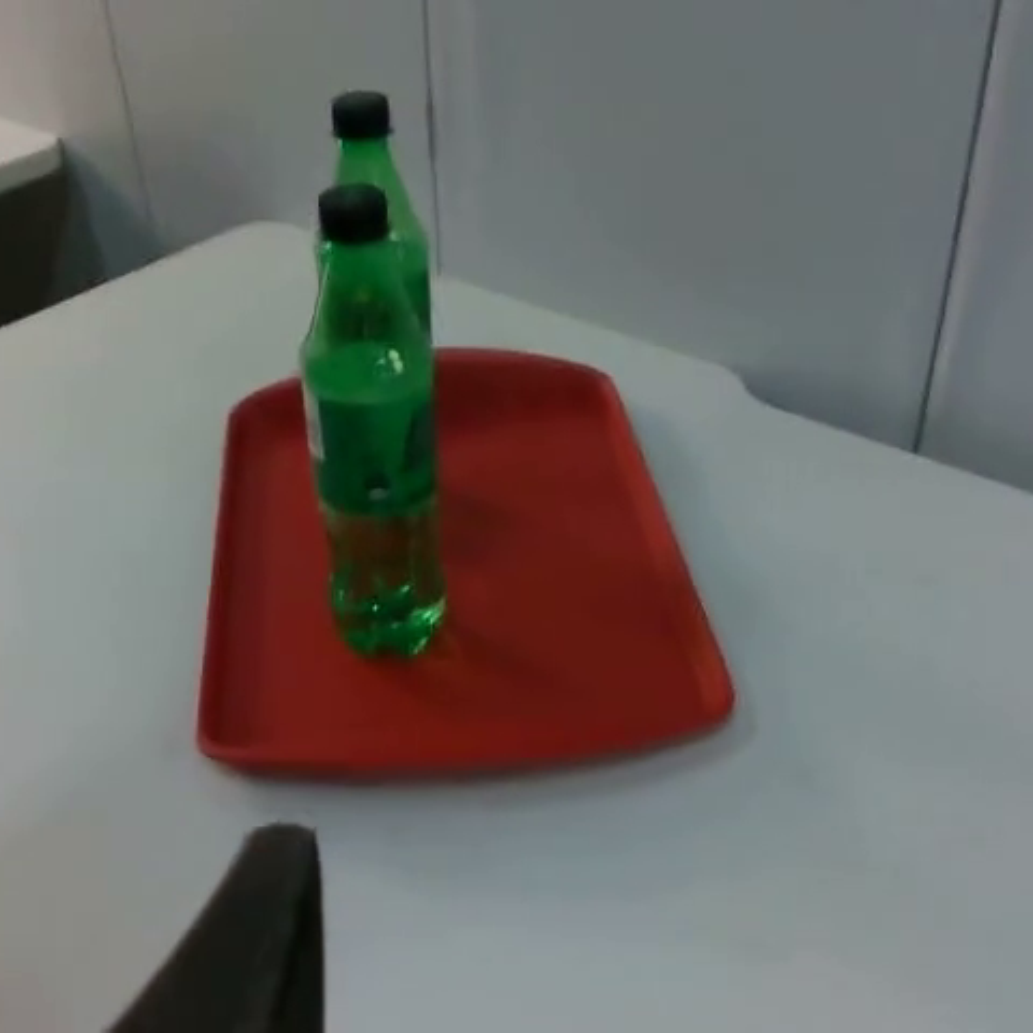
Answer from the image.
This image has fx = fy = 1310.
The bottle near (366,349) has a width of 0.057m.
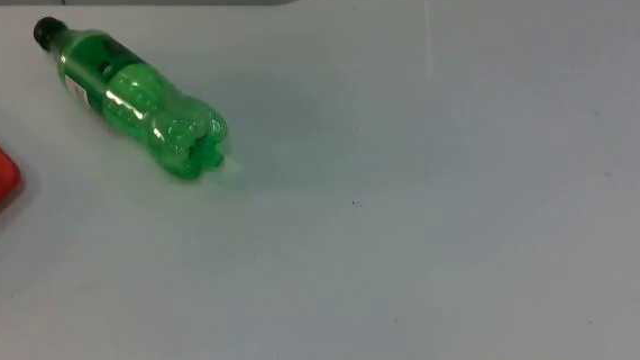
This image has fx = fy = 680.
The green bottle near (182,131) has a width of 0.057m.
